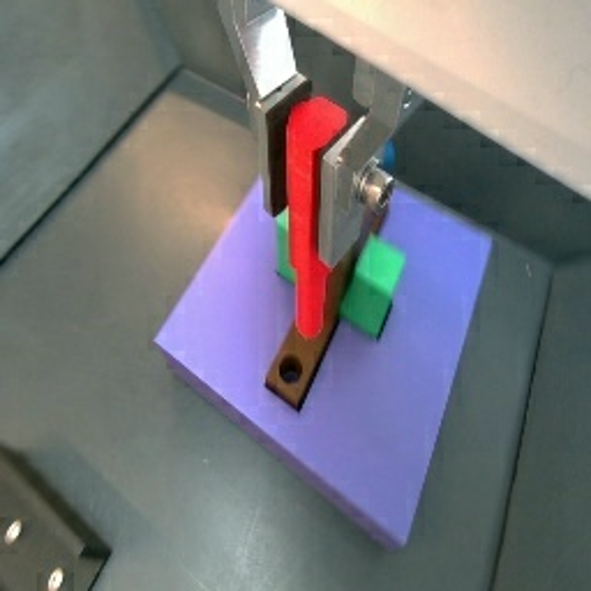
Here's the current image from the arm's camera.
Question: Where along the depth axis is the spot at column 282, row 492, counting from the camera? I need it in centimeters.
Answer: 31.1 cm

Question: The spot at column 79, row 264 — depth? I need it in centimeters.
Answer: 40.4 cm

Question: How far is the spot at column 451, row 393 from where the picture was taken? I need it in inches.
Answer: 13.6 in

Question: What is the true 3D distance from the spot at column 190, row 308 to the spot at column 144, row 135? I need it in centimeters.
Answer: 26.0 cm

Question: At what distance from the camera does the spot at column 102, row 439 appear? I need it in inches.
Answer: 13.0 in

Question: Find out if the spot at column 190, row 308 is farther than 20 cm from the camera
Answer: Yep

